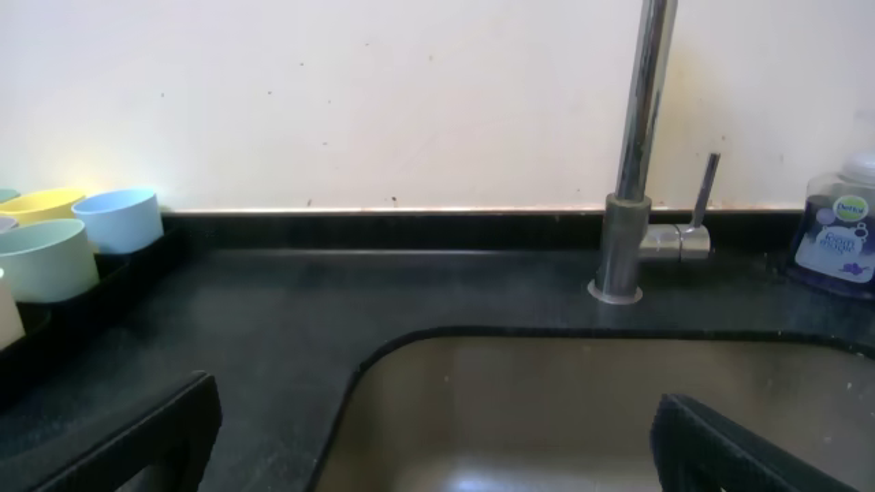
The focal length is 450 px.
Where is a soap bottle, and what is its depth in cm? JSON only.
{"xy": [830, 261], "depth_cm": 41.6}
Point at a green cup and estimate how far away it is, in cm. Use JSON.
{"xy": [47, 258], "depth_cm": 38.0}
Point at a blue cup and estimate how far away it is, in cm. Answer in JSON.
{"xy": [119, 213], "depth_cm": 45.6}
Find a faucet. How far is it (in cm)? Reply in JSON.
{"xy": [636, 241], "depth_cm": 38.9}
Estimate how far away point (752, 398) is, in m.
0.394
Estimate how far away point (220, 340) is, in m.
0.389
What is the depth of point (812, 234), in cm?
42.4
